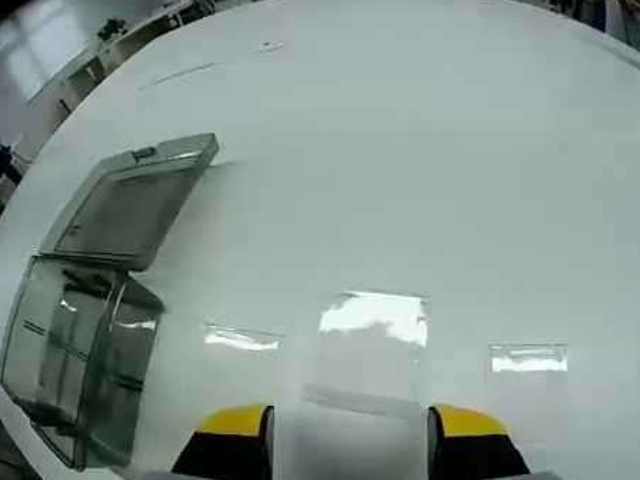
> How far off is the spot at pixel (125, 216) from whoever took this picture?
roughly 200 millimeters
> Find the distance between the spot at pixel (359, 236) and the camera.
roughly 171 millimeters
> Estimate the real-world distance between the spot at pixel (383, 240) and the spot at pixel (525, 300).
roughly 86 millimeters
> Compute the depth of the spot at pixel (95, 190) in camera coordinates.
roughly 238 millimeters
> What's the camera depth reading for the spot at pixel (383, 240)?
roughly 166 millimeters
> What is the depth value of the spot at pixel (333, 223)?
roughly 179 millimeters
